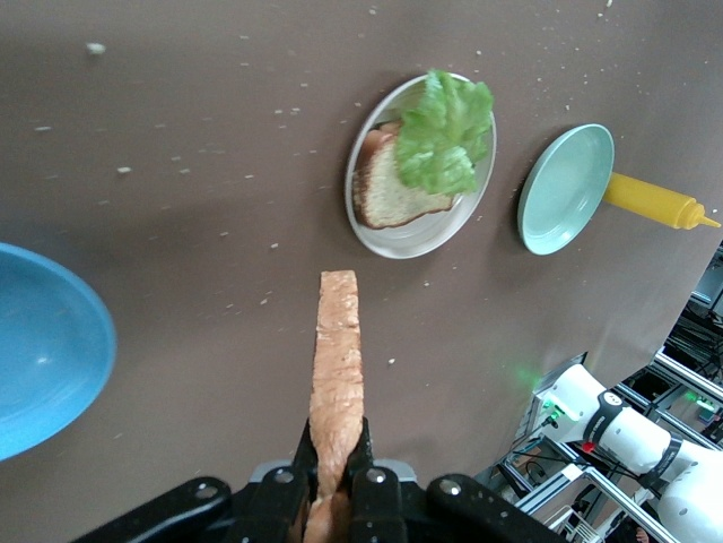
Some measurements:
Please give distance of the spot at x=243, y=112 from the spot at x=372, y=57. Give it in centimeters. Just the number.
13.0
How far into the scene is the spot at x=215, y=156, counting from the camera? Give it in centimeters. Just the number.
35.6
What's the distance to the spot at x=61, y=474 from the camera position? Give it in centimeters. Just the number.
41.5
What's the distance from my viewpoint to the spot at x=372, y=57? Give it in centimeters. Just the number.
39.3
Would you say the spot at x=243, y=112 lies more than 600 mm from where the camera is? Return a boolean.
False
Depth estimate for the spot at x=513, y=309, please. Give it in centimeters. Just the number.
77.3
